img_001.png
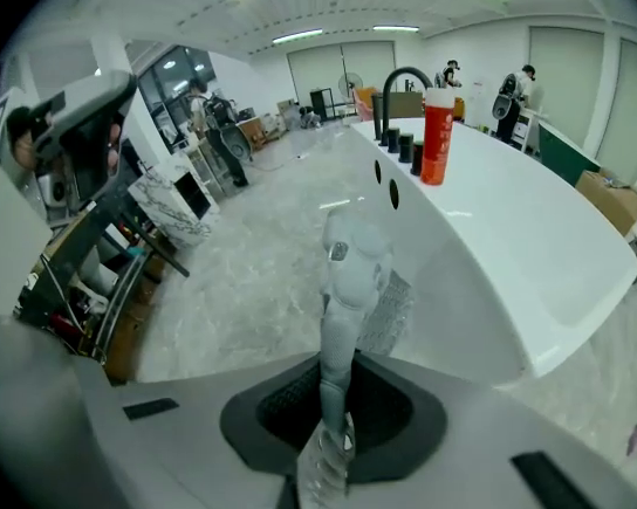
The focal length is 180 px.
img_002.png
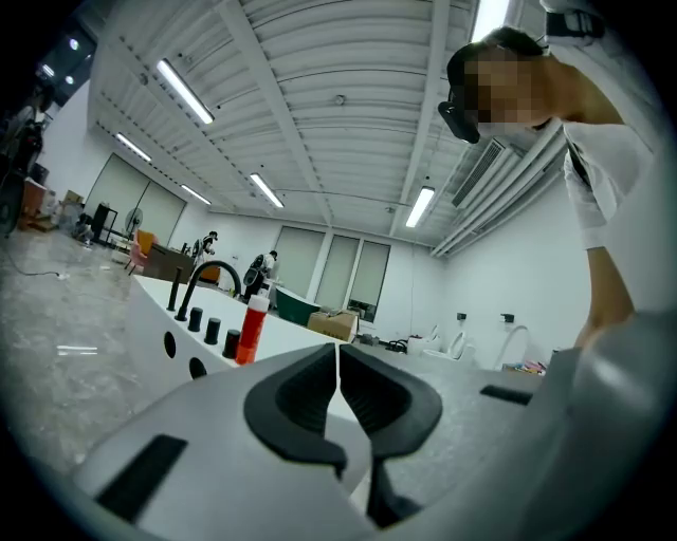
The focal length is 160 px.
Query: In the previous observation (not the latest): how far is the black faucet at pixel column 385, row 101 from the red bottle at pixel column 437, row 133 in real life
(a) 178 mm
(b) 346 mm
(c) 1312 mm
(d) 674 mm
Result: (b)
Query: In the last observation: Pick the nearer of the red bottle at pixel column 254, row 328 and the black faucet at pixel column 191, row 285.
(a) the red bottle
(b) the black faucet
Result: (a)
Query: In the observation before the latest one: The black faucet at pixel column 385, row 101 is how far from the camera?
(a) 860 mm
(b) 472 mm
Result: (b)
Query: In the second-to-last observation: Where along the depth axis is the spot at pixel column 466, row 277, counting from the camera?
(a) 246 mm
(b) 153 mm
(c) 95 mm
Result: (a)
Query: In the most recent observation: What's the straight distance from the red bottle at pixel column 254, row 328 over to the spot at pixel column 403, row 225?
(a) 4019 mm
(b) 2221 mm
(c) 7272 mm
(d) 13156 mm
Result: (a)
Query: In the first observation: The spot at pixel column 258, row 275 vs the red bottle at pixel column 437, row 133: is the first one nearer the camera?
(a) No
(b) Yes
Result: (a)
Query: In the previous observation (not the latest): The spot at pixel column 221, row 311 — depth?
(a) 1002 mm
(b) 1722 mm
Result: (a)
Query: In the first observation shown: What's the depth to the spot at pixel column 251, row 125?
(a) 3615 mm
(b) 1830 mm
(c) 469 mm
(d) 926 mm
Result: (a)
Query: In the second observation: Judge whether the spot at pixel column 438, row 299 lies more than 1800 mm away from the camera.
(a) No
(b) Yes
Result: (b)
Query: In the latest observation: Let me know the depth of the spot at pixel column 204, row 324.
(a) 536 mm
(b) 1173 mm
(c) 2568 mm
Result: (a)
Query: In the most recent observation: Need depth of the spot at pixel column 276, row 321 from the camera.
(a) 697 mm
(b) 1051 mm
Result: (b)
